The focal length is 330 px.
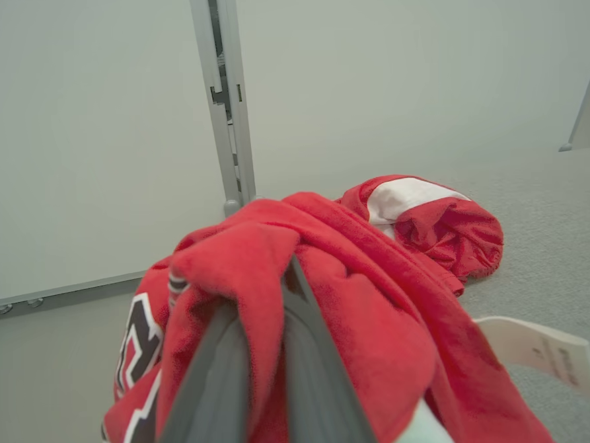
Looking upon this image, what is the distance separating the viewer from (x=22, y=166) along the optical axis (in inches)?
25.44

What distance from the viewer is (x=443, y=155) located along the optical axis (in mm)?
950

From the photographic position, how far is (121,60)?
629mm

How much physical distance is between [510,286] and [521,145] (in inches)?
34.34

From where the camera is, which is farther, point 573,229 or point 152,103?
point 152,103

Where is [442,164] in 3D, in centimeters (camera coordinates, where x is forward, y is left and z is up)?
(96.0, -40.9, 15.6)

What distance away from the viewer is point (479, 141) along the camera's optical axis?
965 millimetres

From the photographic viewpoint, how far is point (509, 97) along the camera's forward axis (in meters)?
0.92

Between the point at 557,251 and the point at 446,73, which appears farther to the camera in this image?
the point at 446,73

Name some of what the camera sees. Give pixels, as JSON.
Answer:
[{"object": "red fabric", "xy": [361, 306]}, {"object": "white tag", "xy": [541, 348]}]

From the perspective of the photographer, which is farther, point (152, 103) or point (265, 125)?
point (265, 125)

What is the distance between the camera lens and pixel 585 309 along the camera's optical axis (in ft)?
0.95

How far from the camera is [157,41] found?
63.6 centimetres

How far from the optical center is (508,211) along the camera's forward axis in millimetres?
437

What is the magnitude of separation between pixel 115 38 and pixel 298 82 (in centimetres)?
38.4

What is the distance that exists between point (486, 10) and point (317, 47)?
1.334 feet

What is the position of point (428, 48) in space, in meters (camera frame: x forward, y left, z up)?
(0.799, -0.304, 0.394)

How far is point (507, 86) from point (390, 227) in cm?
80.8
